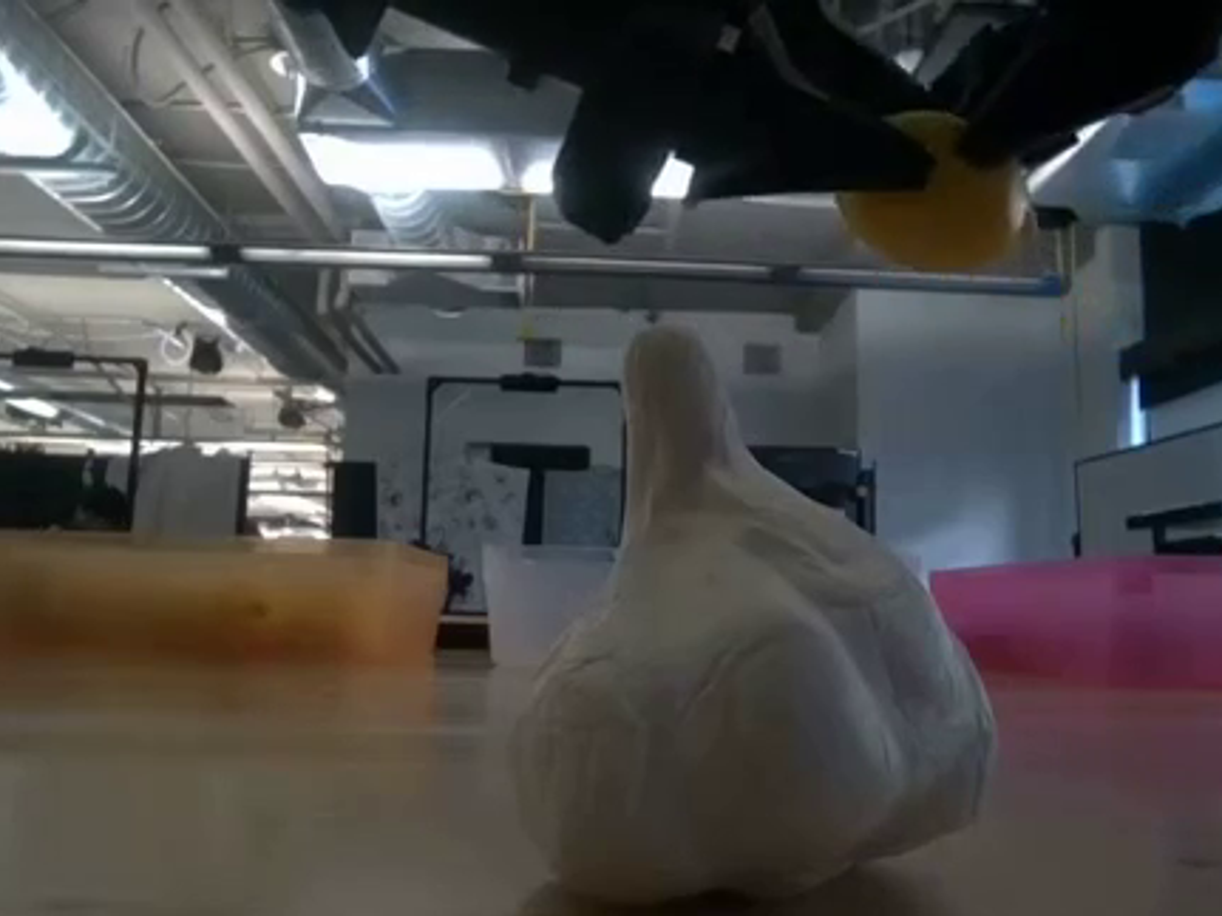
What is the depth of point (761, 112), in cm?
29.4
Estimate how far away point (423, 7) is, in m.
0.322
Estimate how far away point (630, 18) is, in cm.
25.3
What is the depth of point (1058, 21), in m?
0.299
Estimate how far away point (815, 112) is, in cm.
28.7
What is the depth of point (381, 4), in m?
0.340
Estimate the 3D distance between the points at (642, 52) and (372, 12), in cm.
14.8
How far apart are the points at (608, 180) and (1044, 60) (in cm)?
15.6
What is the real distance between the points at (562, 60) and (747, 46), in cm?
7.8
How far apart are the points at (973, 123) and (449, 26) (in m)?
0.184
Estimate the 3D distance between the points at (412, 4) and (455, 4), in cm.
1.9
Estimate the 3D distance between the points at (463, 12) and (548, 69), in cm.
3.3
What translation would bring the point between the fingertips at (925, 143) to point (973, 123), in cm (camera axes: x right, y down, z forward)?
1.2, -0.2, -1.0
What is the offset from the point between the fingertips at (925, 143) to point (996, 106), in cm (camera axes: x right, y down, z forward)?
1.9, -0.7, -1.2
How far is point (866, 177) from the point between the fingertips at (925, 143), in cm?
3.5
